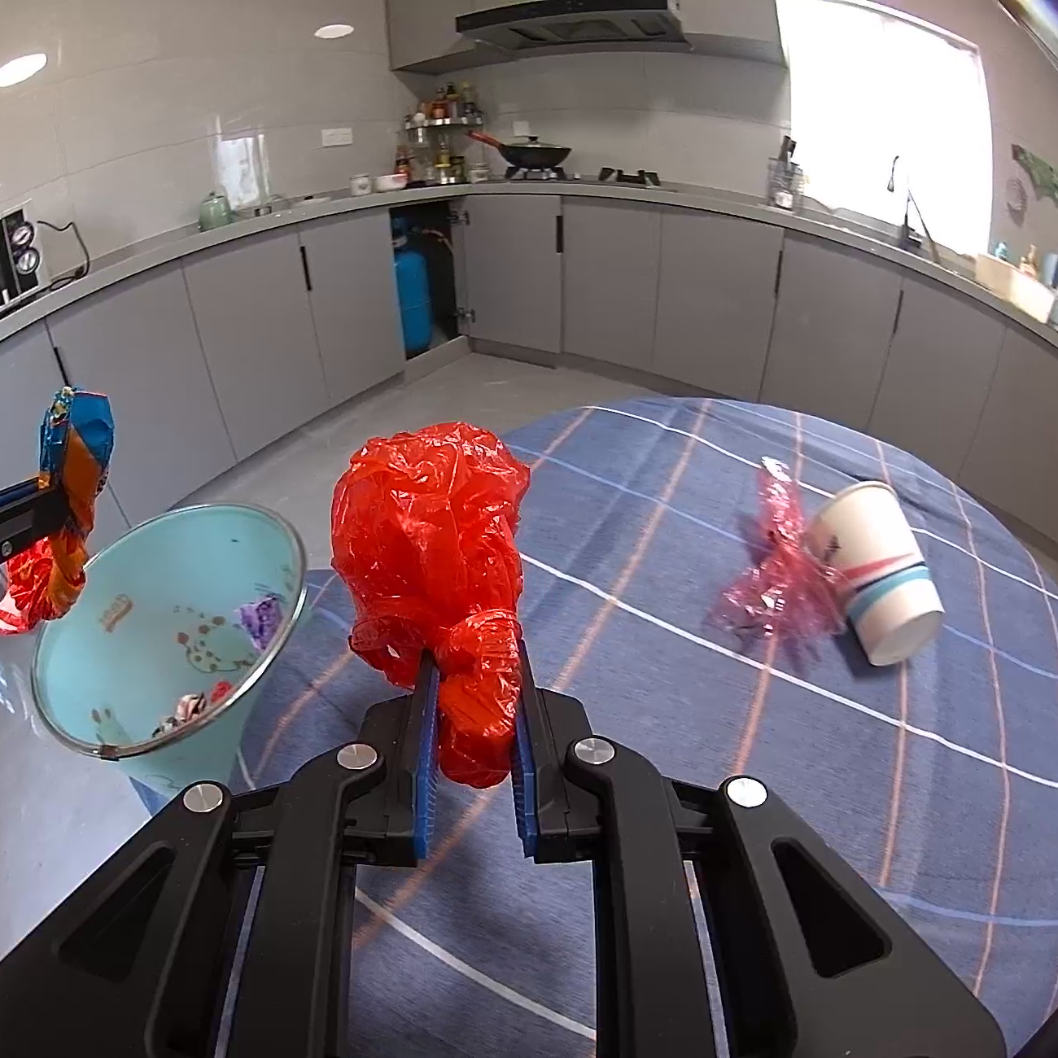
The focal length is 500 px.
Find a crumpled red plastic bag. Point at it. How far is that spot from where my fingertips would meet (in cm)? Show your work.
Where the fingertips would meet: at (469, 672), depth ≈ 12.9 cm
Crumpled red plastic bag: at (428, 528), depth ≈ 11.0 cm
Ahead = object depth − fingertip depth = 11.0 − 12.9 = -1.9 cm
Right of the fingertips ≈ -0.9 cm
Down from the fingertips ≈ -3.8 cm
Distance = √(ahead² + right² + down²) = √((-1.9)² + (-0.9)² + (-3.8)²) = 4.3 cm
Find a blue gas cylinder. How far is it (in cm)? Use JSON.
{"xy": [414, 297], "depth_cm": 188.3}
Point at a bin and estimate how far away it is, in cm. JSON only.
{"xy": [90, 618], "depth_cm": 31.8}
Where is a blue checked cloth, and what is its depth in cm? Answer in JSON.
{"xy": [797, 772], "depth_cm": 16.9}
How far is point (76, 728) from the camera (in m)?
0.242
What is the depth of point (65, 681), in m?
0.266
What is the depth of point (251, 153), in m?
1.437
